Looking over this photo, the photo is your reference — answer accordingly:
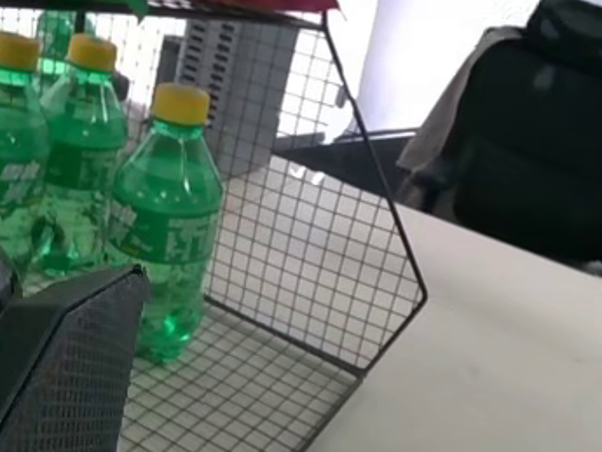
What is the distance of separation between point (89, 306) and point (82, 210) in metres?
0.371

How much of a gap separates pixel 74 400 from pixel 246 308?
1.353ft

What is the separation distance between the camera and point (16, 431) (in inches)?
2.47

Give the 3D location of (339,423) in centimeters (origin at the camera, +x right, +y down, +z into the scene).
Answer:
(2.2, 11.5, 39.7)

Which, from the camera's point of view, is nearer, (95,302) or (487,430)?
(95,302)

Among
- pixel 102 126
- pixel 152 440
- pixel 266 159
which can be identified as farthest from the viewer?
pixel 266 159

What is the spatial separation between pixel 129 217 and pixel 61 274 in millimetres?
117

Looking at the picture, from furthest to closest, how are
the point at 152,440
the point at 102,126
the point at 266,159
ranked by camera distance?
the point at 266,159 → the point at 102,126 → the point at 152,440

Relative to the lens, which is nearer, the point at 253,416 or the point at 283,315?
the point at 253,416

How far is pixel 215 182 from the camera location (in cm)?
37.9

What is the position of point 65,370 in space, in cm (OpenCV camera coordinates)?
(-2.5, 1.6, 7.4)

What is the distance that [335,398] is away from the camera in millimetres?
416

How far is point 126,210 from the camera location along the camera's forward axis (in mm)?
362

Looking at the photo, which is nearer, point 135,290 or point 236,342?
point 135,290

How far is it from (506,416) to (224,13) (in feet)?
1.031

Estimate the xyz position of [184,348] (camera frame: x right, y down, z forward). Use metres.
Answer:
(-0.070, 0.074, 0.412)

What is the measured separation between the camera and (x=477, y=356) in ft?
1.687

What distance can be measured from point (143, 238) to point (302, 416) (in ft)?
0.447

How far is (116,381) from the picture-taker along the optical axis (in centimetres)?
9.1

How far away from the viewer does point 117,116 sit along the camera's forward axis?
1.427ft

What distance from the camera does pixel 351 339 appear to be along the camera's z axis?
0.489 metres

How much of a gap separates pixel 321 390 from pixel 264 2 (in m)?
0.235

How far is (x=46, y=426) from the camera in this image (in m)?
0.069
